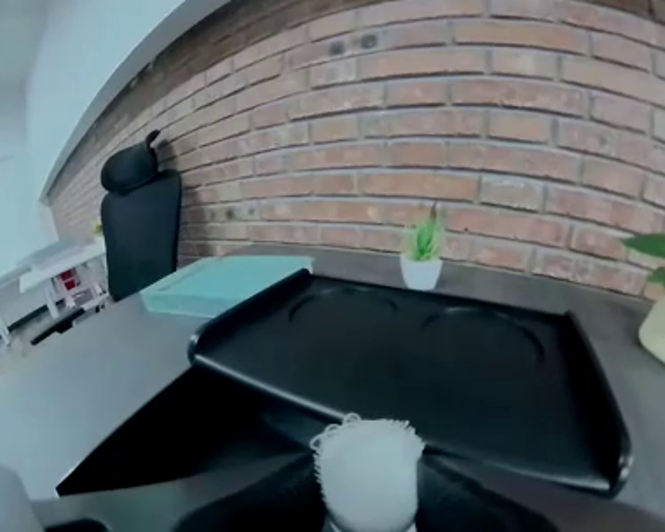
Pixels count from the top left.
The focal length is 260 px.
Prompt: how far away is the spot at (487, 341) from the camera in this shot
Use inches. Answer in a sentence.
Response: By my estimate, the spot at (487, 341) is 5.7 inches from the camera.

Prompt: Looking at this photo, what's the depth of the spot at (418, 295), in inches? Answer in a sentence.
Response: Along the camera's viewing axis, the spot at (418, 295) is 8.2 inches out.

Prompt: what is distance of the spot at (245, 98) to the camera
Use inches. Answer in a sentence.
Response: Looking through the camera, the spot at (245, 98) is about 25.7 inches away.

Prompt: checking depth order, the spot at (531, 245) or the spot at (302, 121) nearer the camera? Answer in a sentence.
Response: In this photo, of the spot at (531, 245) and the spot at (302, 121), the one closer to the camera is the spot at (531, 245).

